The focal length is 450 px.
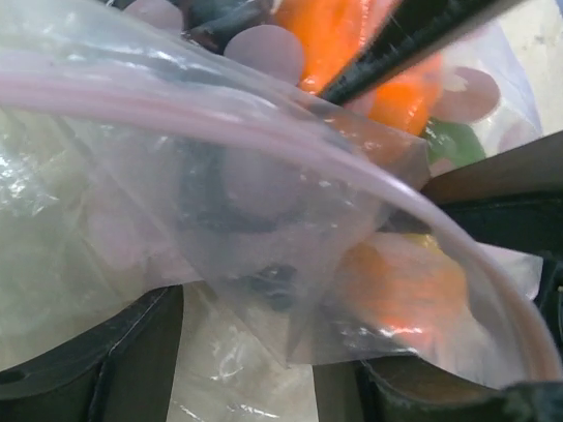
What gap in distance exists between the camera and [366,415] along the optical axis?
6.6cm

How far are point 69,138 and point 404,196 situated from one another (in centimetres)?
10.9

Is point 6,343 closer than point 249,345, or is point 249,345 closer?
point 6,343

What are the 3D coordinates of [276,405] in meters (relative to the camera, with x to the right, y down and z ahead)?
(-0.002, 0.083, 0.188)

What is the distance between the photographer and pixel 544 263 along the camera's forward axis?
330 millimetres

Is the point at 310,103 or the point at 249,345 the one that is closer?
the point at 310,103

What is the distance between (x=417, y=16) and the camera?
0.300 feet

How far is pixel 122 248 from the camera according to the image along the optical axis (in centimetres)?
15.1

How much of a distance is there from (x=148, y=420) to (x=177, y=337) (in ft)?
0.119

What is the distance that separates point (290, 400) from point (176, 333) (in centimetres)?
8.2

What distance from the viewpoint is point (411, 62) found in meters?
0.102

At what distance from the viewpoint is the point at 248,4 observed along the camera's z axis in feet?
0.480

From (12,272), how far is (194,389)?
0.252 ft

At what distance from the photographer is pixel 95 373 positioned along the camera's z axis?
2.89 inches

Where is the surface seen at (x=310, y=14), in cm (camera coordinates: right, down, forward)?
(0.9, -6.3, 14.5)

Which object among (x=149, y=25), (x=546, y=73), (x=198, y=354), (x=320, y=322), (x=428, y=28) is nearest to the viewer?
(x=428, y=28)

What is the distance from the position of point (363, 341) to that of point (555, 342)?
277mm

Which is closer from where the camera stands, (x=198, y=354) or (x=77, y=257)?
(x=77, y=257)

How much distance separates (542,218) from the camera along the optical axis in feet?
0.288

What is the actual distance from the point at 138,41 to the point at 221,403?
134mm

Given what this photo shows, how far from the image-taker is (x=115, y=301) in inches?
6.03

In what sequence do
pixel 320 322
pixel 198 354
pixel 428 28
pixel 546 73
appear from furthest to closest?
pixel 546 73, pixel 198 354, pixel 320 322, pixel 428 28

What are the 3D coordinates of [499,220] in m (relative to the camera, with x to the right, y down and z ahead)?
(0.047, 0.002, 0.097)
